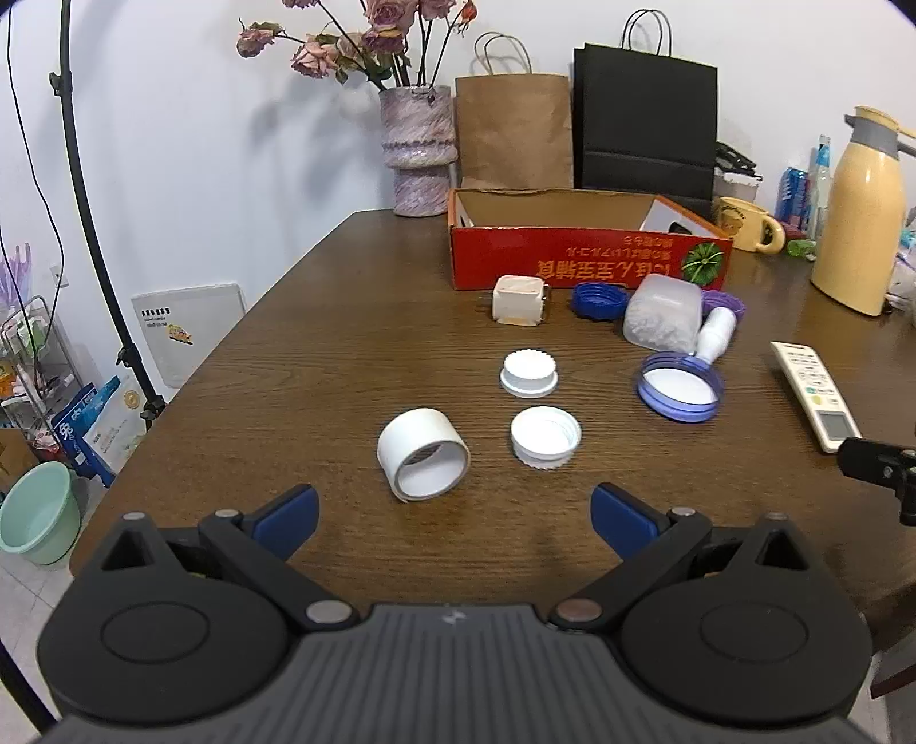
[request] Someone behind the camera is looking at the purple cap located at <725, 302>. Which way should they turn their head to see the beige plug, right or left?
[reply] left
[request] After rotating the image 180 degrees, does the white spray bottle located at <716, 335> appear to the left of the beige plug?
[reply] yes
